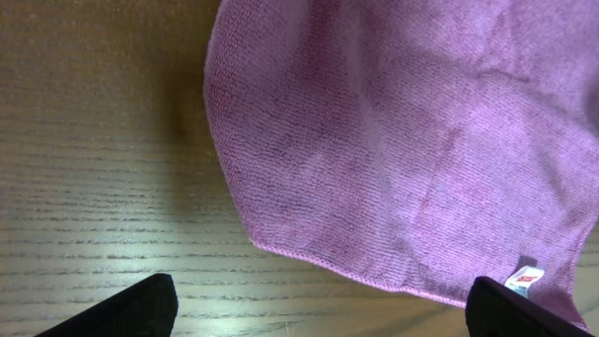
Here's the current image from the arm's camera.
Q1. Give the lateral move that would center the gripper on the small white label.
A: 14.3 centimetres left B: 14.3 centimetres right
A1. B

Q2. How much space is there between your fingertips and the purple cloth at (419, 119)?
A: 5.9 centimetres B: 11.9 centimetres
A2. B

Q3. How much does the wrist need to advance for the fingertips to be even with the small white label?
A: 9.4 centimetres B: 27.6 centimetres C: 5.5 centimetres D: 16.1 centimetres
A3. A

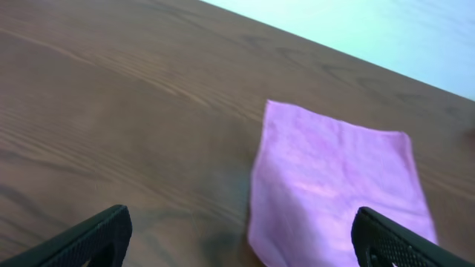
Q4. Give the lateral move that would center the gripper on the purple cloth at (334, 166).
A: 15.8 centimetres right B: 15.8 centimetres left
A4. A

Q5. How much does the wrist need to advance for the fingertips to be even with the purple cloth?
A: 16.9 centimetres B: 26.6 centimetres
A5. B

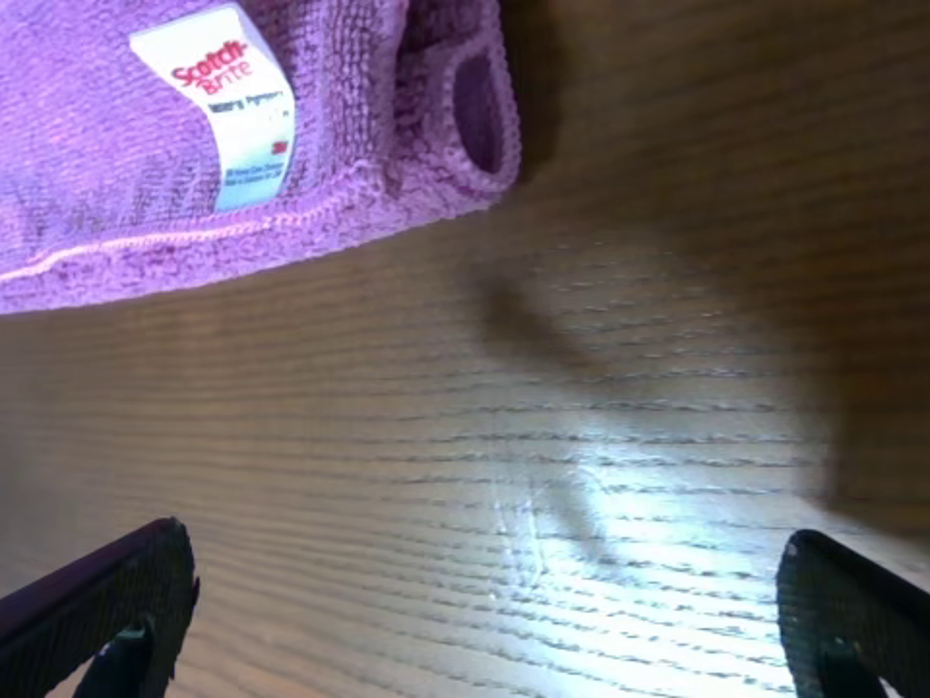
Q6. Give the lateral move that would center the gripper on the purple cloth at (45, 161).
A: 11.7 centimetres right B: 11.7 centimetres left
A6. B

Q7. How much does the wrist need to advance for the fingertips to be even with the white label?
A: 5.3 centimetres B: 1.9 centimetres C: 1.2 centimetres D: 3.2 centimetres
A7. A

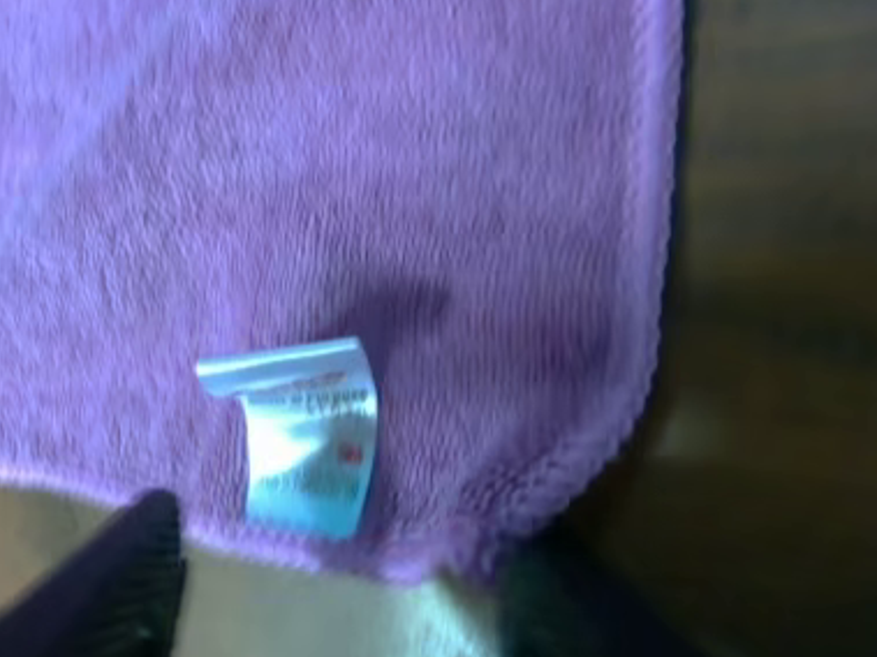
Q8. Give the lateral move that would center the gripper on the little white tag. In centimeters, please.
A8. 0.5 centimetres left.

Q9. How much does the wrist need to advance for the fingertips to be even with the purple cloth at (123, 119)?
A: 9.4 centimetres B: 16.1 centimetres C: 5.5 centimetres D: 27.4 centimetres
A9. C

